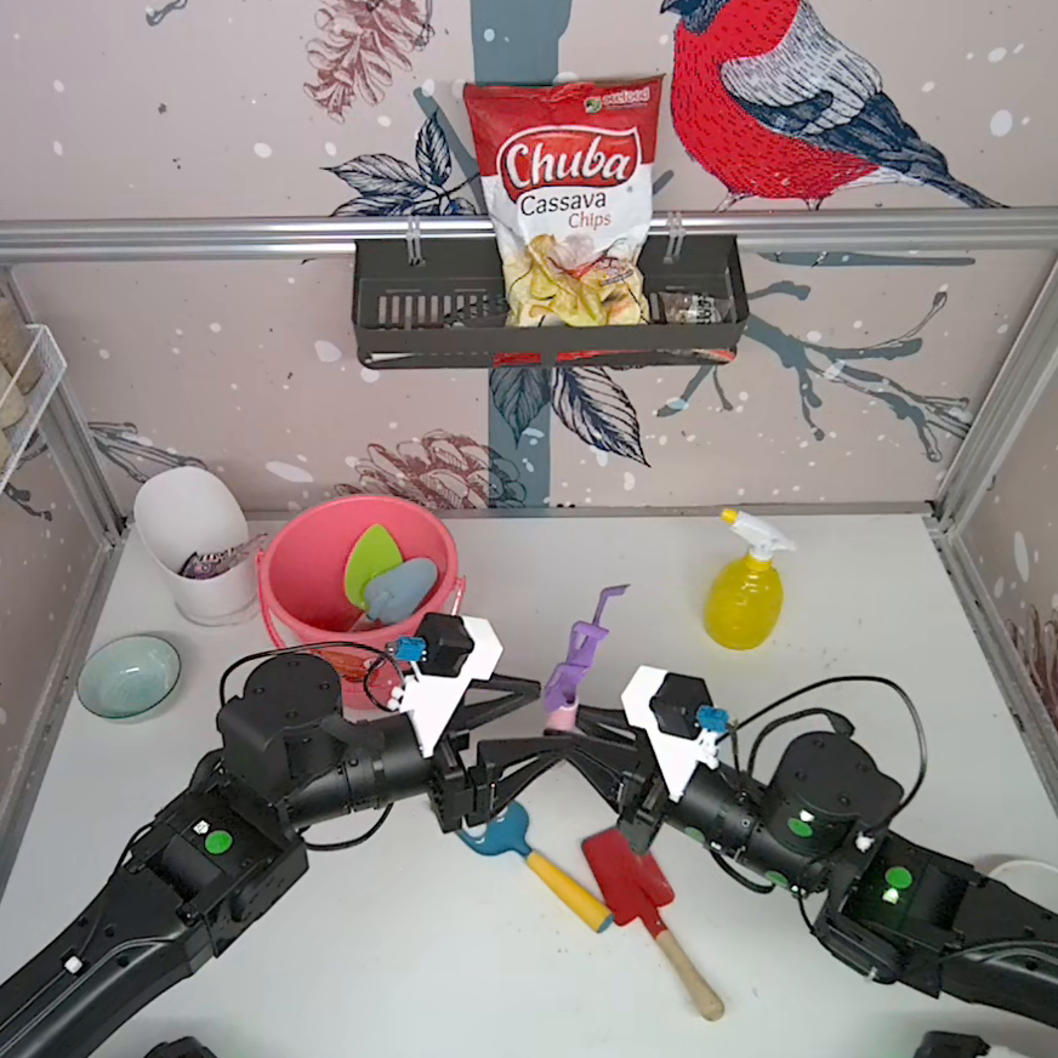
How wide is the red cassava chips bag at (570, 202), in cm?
15.8
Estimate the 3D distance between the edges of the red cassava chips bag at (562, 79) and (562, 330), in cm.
22.0
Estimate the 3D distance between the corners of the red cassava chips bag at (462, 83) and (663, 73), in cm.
18.3
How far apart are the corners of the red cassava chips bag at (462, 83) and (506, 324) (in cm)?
21.9
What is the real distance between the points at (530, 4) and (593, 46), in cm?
7.2
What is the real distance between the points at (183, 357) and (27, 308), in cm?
17.6
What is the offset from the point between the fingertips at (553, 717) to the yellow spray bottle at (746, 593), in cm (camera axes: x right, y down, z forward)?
25.3, -8.6, 38.4
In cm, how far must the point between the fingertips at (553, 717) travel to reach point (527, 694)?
2.9
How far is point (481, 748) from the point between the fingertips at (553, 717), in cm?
8.5
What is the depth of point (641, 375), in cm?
114.5
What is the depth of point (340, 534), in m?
1.025
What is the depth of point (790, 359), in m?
1.138
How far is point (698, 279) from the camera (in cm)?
95.1
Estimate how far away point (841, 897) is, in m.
0.537
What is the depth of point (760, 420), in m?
1.194
